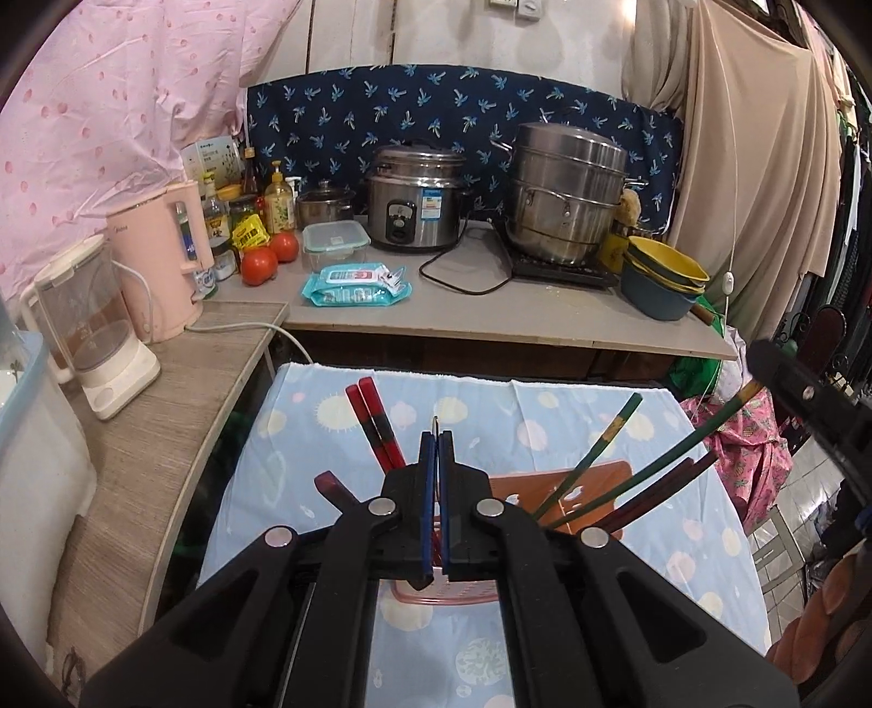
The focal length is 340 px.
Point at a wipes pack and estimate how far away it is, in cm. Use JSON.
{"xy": [355, 284], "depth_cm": 58.3}
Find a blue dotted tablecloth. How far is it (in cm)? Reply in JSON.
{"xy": [306, 436], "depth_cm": 37.9}
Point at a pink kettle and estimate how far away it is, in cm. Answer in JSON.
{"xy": [163, 261], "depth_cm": 37.9}
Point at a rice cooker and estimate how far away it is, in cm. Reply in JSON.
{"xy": [417, 199], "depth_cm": 70.5}
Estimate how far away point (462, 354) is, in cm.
64.7
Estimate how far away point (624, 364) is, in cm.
76.4
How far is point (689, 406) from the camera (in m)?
0.77
